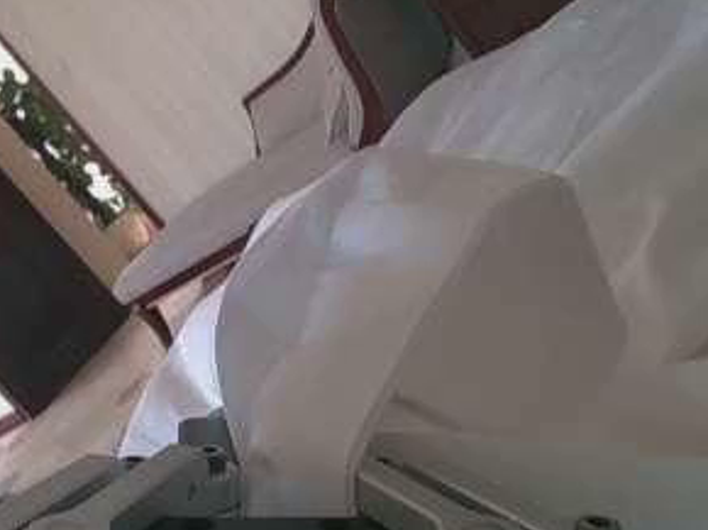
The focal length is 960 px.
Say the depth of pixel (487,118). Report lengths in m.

1.30 meters

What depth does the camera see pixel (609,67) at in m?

1.13 meters

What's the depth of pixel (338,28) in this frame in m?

2.95 meters

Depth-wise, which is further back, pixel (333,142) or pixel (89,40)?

Pixel (89,40)

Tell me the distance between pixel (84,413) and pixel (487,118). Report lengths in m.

3.23 meters

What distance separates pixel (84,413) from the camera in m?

4.10 meters

